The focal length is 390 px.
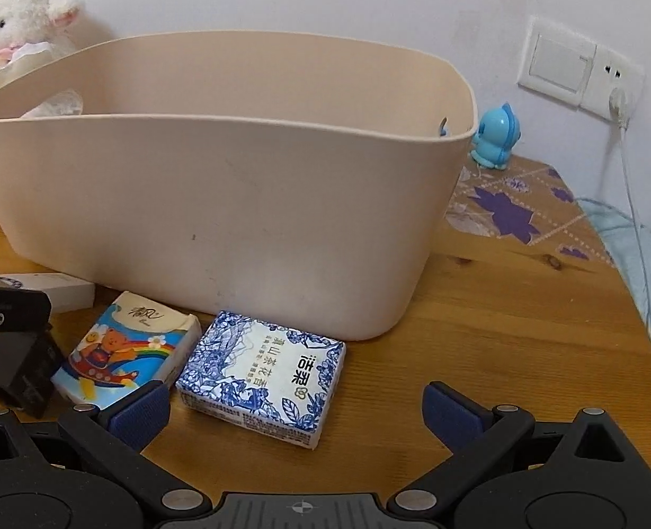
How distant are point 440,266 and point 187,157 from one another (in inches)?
7.36

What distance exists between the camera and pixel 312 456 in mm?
156

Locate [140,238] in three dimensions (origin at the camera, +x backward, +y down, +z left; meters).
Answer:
(-0.164, -0.013, 0.082)

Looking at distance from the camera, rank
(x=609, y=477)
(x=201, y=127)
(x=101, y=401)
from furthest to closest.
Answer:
(x=101, y=401)
(x=201, y=127)
(x=609, y=477)

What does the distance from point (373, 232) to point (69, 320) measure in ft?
0.59

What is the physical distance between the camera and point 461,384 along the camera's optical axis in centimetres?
19.1

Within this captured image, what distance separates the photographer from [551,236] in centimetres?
31.0

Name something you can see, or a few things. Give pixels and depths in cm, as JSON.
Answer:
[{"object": "blue-patterned tissue pack", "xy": [263, 378], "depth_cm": 15.9}]

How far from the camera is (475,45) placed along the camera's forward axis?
0.37m

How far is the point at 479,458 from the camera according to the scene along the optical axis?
68 mm

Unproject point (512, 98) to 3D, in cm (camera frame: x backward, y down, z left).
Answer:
(-40.1, -19.8, -22.1)

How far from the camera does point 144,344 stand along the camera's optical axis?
165 mm

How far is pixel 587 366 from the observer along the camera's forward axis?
0.21 m

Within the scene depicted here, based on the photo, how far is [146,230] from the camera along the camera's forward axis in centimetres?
15.9

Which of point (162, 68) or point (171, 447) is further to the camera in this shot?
point (162, 68)

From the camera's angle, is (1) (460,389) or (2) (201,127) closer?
(2) (201,127)

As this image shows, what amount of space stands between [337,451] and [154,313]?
0.355 ft

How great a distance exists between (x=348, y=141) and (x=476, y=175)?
303 mm
